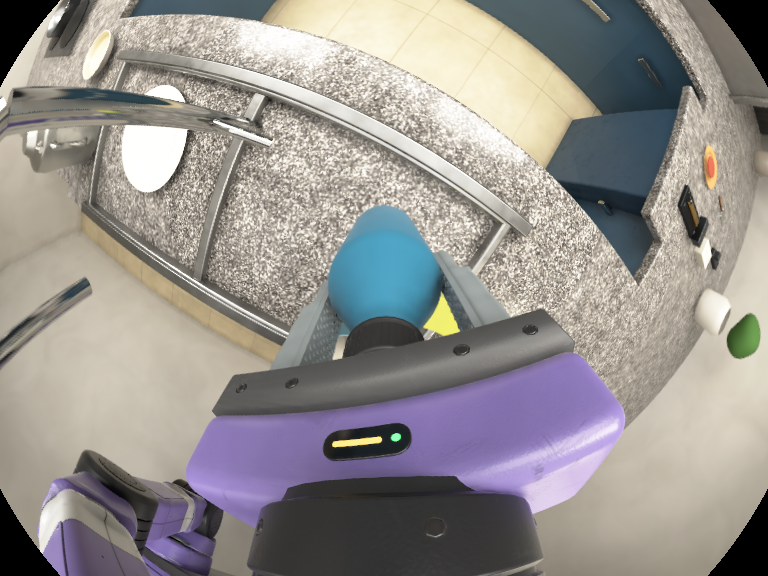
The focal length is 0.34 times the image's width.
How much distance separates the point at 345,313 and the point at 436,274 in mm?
54

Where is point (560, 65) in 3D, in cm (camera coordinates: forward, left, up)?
(90.3, -107.0, 134.9)

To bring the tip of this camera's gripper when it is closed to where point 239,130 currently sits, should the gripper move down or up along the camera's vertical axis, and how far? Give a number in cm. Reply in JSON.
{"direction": "up", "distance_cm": 23.4}

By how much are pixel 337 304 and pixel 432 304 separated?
0.163ft

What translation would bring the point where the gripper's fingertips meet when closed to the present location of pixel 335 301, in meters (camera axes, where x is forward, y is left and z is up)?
(-0.048, 0.028, -0.012)

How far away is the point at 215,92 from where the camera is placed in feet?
1.229

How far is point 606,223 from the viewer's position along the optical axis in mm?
849

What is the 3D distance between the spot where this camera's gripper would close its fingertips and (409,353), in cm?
11.6

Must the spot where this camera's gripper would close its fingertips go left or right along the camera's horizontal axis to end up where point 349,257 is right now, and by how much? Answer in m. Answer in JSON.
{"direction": "left", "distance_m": 0.020}

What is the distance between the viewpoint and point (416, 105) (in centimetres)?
41.1

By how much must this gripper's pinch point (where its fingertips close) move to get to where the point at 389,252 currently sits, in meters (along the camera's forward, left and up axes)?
(-0.057, 0.000, 0.013)

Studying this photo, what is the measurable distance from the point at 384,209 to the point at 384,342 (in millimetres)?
175

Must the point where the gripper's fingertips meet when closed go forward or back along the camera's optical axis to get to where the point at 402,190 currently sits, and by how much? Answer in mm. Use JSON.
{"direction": "forward", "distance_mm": 297}

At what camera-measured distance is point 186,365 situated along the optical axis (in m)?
1.354

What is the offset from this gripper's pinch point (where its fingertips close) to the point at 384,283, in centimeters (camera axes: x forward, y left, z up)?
(-7.0, 0.2, -0.3)

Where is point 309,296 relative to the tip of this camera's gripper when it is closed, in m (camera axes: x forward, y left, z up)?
(0.394, 0.173, -0.025)

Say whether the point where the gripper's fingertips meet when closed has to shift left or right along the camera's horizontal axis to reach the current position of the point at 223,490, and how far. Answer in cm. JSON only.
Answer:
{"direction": "left", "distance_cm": 4.0}

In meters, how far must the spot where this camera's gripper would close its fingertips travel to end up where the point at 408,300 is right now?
0.073

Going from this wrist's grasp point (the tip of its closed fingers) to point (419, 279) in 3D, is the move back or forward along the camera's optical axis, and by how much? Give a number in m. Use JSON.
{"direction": "back", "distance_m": 0.060}

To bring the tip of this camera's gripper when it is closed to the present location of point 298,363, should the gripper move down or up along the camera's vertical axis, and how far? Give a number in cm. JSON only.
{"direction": "down", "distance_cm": 3.6}
